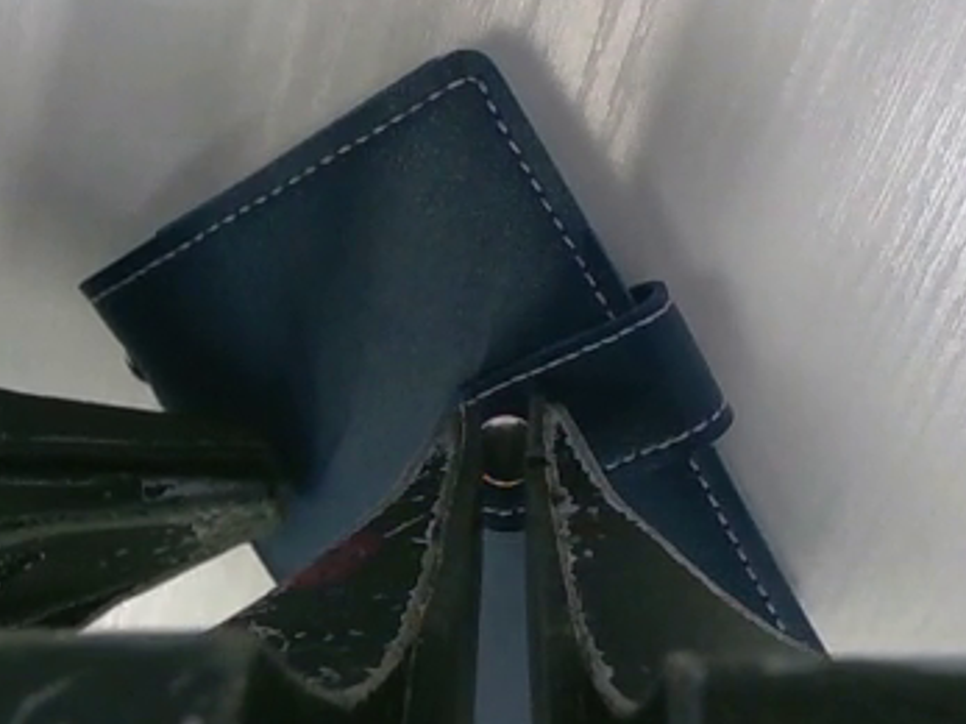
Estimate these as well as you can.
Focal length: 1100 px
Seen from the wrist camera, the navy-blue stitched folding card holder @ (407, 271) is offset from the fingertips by 14 mm to the left.
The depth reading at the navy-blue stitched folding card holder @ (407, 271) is 152 mm.
